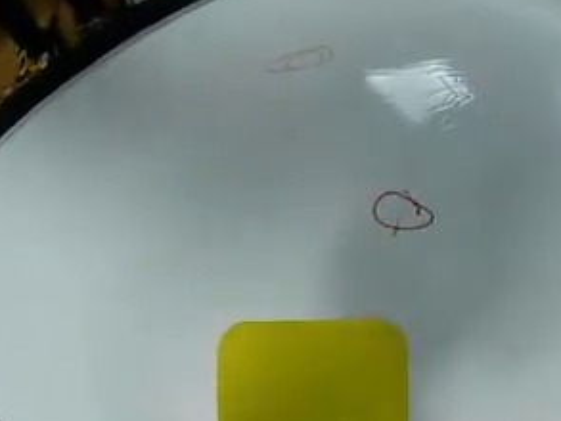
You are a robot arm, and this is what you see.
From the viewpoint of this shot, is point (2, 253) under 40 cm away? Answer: yes
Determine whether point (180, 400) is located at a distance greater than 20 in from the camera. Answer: no
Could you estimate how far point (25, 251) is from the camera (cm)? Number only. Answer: 29.0
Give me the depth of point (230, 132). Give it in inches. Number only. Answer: 11.6
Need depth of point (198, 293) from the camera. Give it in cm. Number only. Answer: 24.6
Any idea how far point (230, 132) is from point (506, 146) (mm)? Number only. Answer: 198
